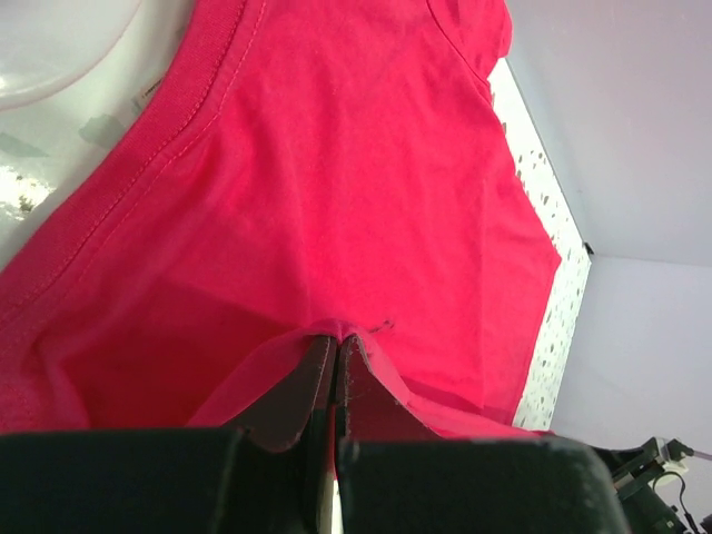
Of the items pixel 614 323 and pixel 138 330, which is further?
pixel 614 323

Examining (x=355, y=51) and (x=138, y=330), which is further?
(x=355, y=51)

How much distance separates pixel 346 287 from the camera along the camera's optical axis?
289mm

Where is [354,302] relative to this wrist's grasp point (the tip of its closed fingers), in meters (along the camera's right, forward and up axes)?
(0.002, 0.149, 0.003)

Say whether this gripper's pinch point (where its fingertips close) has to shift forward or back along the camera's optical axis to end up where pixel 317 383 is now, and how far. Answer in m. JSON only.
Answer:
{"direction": "back", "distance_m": 0.050}

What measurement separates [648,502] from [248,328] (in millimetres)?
525

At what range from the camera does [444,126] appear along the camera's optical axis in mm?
352

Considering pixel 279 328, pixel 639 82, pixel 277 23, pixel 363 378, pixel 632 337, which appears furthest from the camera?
pixel 632 337

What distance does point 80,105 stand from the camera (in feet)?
0.522

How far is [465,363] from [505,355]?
11.8 centimetres

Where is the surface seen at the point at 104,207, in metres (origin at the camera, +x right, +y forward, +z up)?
(-0.098, 0.163, 0.024)

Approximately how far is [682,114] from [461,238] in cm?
29.5

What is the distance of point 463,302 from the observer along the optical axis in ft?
1.395

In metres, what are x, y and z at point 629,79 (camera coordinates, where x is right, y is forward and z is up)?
(0.273, 0.440, 0.196)

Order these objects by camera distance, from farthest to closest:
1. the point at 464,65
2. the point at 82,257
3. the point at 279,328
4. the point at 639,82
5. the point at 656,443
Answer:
the point at 656,443
the point at 639,82
the point at 464,65
the point at 279,328
the point at 82,257

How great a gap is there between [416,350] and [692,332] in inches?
26.51

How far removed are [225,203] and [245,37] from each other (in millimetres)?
72

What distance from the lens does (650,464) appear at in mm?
525

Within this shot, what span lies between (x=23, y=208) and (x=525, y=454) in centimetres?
18.1

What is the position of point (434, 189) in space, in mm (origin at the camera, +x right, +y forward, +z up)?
(58, 356, 66)

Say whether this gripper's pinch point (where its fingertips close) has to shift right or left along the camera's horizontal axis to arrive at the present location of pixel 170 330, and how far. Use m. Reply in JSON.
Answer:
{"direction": "left", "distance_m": 0.079}

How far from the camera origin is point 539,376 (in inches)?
26.86

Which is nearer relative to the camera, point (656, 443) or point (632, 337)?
point (656, 443)

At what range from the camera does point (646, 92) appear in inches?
17.66

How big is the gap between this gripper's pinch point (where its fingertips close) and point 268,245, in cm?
9.6

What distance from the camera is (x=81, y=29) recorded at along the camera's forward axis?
0.155 m

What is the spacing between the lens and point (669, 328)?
786mm
